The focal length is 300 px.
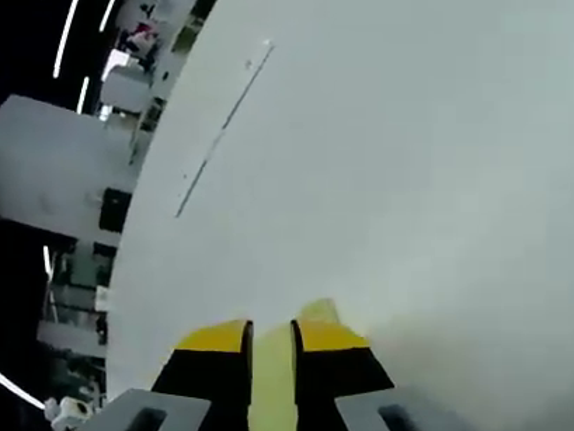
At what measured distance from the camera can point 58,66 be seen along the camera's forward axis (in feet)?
11.21

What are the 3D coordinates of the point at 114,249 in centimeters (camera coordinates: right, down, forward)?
(-210.7, 45.2, 320.5)

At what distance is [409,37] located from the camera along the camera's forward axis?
0.451ft

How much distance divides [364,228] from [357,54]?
0.380ft

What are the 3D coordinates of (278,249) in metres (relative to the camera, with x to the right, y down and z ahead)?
(-0.006, 0.024, 0.208)

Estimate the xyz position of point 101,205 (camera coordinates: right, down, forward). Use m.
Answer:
(-1.728, -0.063, 2.400)

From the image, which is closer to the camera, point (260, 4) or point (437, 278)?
point (437, 278)

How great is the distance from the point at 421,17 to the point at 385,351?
178mm

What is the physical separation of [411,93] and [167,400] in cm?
16.5

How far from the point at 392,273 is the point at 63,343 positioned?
871.3cm

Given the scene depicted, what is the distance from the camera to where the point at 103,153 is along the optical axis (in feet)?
8.67

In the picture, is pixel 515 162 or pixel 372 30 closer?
pixel 515 162

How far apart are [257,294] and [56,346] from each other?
8.51 meters

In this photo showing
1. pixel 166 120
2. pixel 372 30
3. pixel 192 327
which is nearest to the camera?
pixel 372 30

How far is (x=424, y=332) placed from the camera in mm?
109

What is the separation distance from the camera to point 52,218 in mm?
2571

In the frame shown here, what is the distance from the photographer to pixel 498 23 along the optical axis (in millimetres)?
90

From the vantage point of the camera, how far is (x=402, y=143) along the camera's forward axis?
0.449 ft

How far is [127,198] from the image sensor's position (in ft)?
8.45

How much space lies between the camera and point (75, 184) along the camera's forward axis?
2395mm

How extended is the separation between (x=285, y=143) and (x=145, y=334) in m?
0.51

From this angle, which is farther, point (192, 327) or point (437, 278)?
point (192, 327)

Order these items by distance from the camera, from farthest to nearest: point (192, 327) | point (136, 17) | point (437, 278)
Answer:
point (136, 17) → point (192, 327) → point (437, 278)
